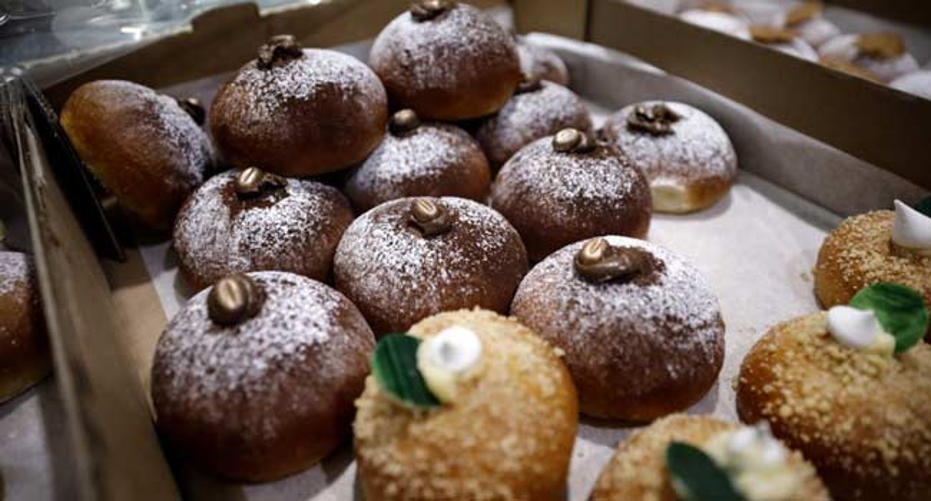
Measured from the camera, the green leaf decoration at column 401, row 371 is 26.8 cm away.
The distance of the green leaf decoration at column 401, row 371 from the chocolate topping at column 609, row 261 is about 10.4 cm.
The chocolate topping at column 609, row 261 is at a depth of 32.3 cm.
